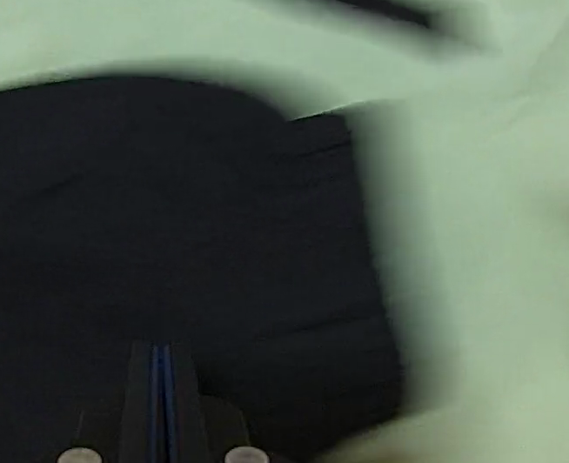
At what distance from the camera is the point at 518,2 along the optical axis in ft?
0.682

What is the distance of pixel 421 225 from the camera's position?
0.654 feet

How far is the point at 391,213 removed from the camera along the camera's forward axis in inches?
7.92

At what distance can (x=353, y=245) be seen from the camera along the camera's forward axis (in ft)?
0.652

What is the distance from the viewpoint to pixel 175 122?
21.3 cm

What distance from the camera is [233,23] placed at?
22.2 centimetres

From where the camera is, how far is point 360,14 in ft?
0.722

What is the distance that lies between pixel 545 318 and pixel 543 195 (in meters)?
0.046

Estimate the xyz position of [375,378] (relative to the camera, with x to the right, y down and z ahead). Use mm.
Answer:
(34, 52, 186)

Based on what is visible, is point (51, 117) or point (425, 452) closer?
point (425, 452)

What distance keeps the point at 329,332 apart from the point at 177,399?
99mm

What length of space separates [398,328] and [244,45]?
0.131 m

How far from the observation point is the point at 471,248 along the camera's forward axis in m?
0.196

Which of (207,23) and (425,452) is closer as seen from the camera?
(425,452)

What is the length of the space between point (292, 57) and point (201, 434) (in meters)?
0.170

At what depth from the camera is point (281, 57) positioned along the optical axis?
21.9 cm

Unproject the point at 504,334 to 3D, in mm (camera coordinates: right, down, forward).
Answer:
(85, 38, 190)

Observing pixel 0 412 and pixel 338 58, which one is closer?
pixel 0 412

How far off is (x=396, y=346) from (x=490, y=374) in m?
0.040

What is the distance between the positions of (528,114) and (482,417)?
11.5cm

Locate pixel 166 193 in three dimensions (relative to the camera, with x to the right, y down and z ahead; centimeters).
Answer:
(-4.5, -1.5, 20.4)
